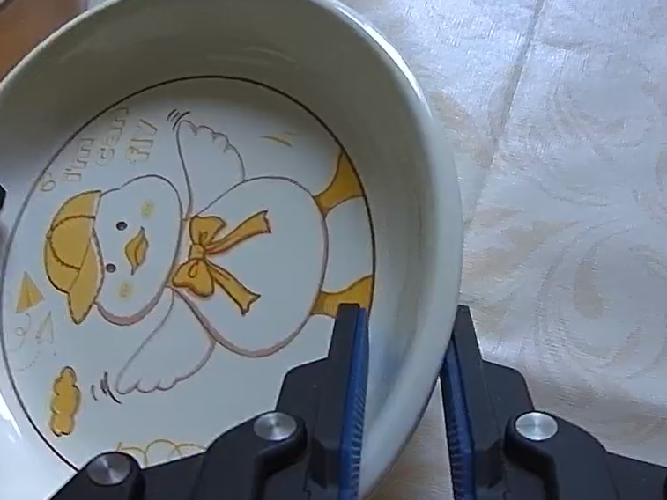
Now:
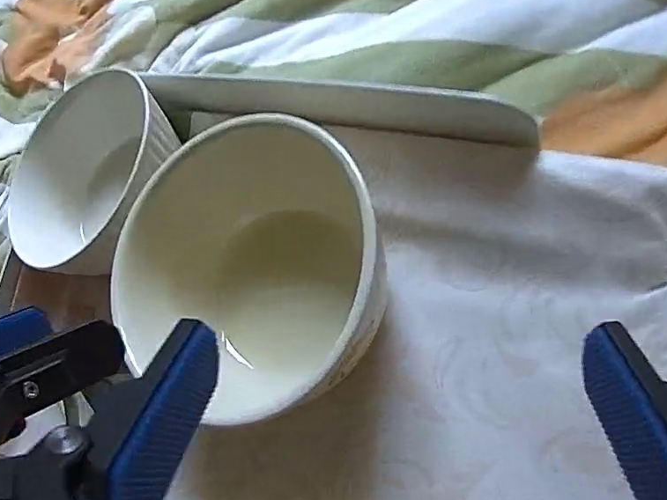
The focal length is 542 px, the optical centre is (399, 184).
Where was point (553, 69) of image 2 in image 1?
out of view
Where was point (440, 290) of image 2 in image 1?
out of view
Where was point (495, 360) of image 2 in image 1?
out of view
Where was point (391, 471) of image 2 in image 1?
out of view
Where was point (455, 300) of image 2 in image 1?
out of view
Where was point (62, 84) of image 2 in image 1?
out of view
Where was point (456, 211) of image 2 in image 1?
out of view
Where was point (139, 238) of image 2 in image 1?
out of view
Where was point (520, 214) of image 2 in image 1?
out of view
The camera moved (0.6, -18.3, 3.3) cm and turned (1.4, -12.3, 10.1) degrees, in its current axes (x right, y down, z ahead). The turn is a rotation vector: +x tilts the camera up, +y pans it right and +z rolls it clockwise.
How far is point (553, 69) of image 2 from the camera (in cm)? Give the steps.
In image 1: out of view, so can't triangulate
Depth by eye ≈ 42.6 cm
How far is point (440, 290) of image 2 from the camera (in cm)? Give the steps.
In image 1: out of view, so can't triangulate
Depth by eye ≈ 20.6 cm
